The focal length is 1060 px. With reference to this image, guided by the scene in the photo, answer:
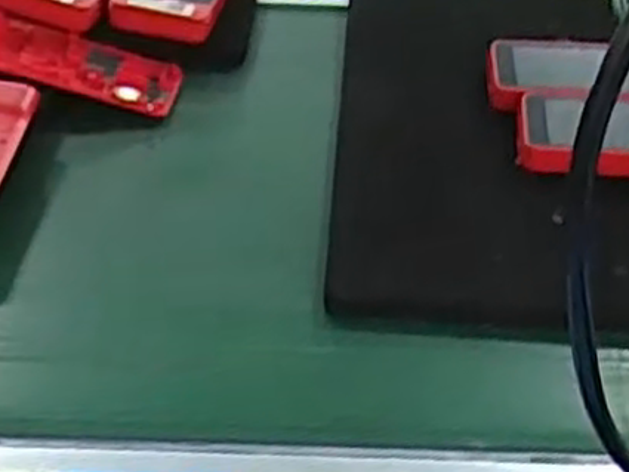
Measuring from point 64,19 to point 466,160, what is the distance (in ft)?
0.86

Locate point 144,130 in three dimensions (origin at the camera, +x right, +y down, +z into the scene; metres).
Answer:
(-0.097, -0.060, 0.613)

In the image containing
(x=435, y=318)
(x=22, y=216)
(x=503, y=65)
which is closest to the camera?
(x=435, y=318)

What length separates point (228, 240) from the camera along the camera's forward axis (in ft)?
1.73

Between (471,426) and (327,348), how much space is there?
0.07m

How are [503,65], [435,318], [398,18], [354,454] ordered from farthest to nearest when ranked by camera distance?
[398,18]
[503,65]
[435,318]
[354,454]

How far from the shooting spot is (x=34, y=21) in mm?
651

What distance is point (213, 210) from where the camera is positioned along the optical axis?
549mm

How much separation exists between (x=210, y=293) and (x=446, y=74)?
241 mm

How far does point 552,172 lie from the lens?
0.56m

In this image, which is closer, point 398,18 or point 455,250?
point 455,250

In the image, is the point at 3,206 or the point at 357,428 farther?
the point at 3,206

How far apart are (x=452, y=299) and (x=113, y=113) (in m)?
0.24

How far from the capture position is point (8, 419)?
1.431 feet

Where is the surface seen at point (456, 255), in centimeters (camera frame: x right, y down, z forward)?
(6.9, 0.9, 51.2)

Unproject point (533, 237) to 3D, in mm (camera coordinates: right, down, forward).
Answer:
(108, 1, 518)

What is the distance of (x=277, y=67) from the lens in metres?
0.69

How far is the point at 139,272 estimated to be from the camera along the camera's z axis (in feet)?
1.67

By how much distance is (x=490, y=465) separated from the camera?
0.41m

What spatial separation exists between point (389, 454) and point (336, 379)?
4.7 centimetres

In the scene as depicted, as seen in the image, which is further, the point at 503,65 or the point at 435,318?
the point at 503,65

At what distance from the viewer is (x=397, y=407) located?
1.435 ft

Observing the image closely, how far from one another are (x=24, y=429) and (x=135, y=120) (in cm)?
23.8
